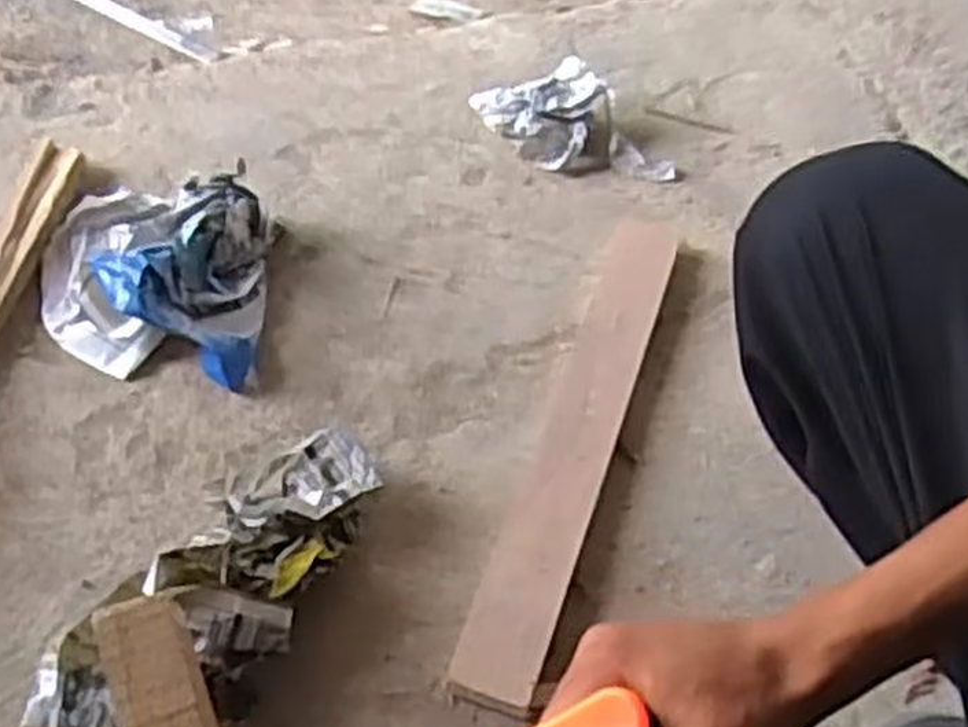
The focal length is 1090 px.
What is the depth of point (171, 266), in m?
0.88
